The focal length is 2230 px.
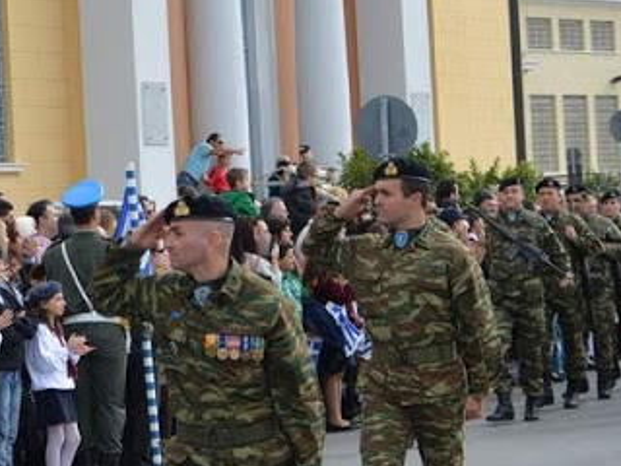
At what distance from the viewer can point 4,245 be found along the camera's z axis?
14893mm

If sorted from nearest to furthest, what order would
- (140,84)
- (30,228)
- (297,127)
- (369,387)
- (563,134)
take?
(369,387)
(30,228)
(140,84)
(297,127)
(563,134)

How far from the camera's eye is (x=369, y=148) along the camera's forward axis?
23.1 meters

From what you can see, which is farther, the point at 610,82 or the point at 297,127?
the point at 610,82

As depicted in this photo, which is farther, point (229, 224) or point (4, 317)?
point (4, 317)

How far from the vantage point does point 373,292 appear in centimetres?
1032

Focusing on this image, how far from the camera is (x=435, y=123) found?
39.4m

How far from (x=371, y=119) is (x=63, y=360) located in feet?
27.3

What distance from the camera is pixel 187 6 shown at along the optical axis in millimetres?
32963

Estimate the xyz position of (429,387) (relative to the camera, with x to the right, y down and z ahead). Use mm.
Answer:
(547, 707, 10211)

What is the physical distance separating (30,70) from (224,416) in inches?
890

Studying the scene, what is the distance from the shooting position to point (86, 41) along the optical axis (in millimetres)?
30721

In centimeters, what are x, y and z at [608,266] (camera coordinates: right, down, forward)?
(306, 35, 2293)

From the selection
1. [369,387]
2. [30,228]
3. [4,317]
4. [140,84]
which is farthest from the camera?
[140,84]

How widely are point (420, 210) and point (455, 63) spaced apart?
30443mm

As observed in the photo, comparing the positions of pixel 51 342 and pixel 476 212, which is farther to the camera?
pixel 476 212

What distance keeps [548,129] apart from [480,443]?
38.9 meters

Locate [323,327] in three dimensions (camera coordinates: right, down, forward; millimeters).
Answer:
(109, 815, 19317)

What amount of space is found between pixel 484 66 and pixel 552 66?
50.5 ft

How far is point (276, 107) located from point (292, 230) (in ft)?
47.6

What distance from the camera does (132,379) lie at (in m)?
16.8

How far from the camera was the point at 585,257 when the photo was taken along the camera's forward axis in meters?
22.4

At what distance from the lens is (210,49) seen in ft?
107
